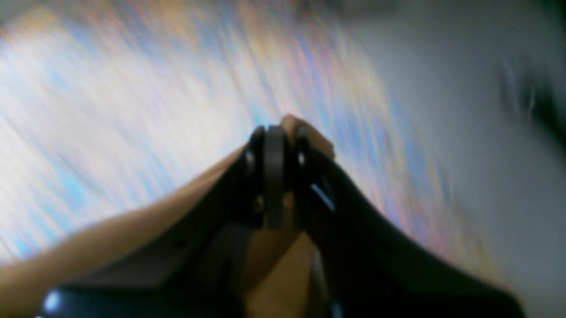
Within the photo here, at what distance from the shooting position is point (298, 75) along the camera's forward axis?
14.34 inches

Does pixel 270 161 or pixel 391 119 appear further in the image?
pixel 391 119

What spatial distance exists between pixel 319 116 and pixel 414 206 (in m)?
0.16

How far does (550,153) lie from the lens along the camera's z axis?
31.0cm

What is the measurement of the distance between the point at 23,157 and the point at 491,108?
2.033 ft

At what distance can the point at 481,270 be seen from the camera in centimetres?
23.4

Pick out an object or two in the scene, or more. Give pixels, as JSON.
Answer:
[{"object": "t-shirt", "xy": [274, 265]}]

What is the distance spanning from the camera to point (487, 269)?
23.5 centimetres

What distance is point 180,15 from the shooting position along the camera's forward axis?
17.04 inches

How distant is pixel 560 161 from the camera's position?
304 mm

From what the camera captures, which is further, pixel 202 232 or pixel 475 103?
pixel 475 103

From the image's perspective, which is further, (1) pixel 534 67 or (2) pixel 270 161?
(1) pixel 534 67

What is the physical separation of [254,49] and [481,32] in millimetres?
421

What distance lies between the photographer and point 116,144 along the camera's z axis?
29.6 cm

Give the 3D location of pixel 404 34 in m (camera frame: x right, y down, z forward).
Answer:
(0.221, -0.221, 0.428)

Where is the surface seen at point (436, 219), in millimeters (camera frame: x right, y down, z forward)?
(167, 65, 259)

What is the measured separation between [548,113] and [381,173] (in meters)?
0.29

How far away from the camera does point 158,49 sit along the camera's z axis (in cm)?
38.4
